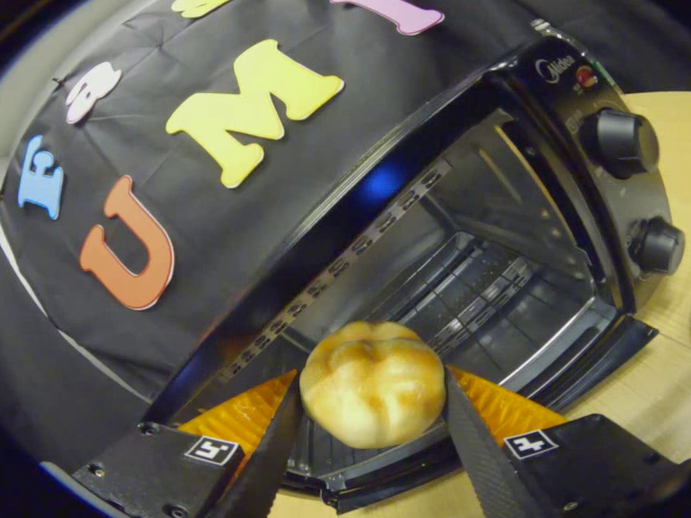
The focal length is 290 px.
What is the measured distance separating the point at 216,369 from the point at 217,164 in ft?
1.86

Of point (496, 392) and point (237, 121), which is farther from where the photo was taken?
point (237, 121)

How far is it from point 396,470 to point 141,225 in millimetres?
724

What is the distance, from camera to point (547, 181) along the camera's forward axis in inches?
3.83

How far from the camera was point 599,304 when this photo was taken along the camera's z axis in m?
0.13

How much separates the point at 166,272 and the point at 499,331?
2.236 ft

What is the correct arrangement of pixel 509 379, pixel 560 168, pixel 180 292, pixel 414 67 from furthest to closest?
1. pixel 180 292
2. pixel 414 67
3. pixel 509 379
4. pixel 560 168

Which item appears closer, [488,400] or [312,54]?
[488,400]

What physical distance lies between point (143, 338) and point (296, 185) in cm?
63.3

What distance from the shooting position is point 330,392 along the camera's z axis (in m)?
0.11

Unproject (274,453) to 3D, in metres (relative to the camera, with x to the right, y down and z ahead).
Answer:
(-0.027, 0.079, 0.078)

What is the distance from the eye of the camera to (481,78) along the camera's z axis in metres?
0.07

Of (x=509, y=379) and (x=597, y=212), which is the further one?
(x=509, y=379)

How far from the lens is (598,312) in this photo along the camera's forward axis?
0.13 meters

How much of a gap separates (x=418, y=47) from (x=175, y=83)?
0.60 meters

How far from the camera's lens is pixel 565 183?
0.09m

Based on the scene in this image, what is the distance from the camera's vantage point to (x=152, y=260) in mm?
584

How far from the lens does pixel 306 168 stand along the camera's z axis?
557 millimetres

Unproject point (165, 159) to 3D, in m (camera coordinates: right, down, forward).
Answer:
(-0.425, -0.260, 0.533)

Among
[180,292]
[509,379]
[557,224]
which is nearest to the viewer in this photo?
[557,224]

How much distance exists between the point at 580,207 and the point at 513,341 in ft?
0.42

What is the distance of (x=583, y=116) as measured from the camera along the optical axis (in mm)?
68

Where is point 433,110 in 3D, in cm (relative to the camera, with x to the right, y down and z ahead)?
(2.8, -5.7, 8.1)
